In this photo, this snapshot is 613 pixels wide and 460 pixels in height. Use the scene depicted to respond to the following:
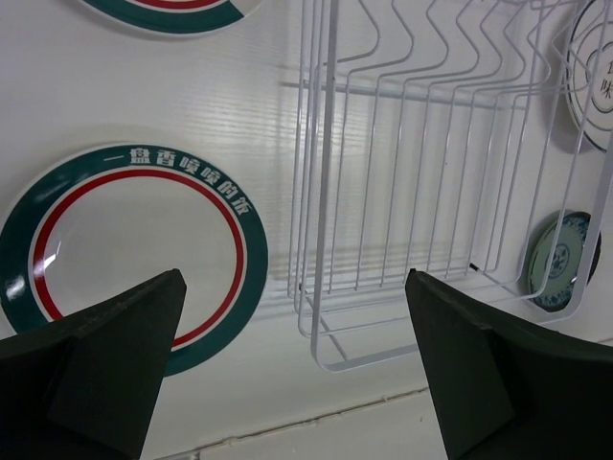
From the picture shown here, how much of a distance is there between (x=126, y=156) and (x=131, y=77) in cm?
6.0

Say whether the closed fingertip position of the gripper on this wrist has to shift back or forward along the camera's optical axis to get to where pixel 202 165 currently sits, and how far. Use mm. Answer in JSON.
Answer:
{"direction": "forward", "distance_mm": 146}

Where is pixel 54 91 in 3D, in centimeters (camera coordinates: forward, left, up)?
(26.2, 18.1, 9.8)

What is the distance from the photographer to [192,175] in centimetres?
30.1

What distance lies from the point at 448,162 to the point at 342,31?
0.606ft

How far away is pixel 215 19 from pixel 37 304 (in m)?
0.252

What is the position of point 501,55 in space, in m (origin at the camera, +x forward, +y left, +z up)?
(0.407, -0.209, 0.192)

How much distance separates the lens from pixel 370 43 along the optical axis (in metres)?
0.349

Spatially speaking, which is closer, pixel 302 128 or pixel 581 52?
pixel 302 128

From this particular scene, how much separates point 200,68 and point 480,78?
0.982 feet

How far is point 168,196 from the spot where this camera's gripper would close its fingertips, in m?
0.195

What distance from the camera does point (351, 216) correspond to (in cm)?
38.7

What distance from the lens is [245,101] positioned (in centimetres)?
31.6

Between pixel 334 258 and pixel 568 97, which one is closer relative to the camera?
pixel 334 258

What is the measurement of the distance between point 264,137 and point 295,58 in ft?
0.238

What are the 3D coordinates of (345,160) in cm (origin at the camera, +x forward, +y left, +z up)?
(36.9, -3.4, 6.9)

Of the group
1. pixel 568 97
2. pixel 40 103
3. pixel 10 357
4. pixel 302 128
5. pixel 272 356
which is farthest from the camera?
pixel 568 97

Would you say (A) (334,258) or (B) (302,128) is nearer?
(B) (302,128)

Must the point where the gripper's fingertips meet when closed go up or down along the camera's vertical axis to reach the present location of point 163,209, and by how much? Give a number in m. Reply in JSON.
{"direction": "up", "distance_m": 0.036}

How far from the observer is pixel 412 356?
0.471m

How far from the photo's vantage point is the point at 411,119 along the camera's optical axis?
15.26 inches

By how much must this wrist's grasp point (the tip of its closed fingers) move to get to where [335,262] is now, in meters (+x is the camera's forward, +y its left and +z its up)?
(0.243, -0.033, -0.014)

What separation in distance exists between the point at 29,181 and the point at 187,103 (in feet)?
0.418

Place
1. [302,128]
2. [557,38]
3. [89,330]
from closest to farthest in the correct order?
[89,330] < [302,128] < [557,38]

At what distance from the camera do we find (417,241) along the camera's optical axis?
1.413 feet

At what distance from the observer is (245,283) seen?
342 millimetres

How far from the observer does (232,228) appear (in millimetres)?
328
